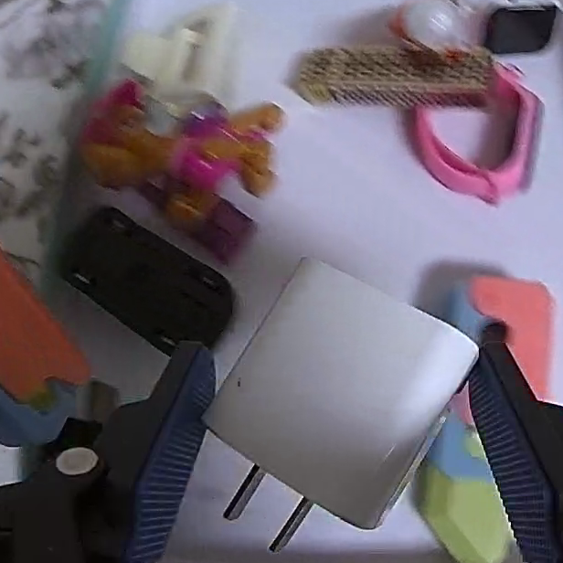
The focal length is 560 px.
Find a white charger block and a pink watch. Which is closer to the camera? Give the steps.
White charger block: pixel (337, 396), depth ≈ 10.0 cm
Pink watch: pixel (450, 168), depth ≈ 21.2 cm
Compare the depths: 10.0 < 21.2
Answer: white charger block
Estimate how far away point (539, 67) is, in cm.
24.8
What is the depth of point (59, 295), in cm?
21.8
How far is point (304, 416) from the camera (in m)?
0.099
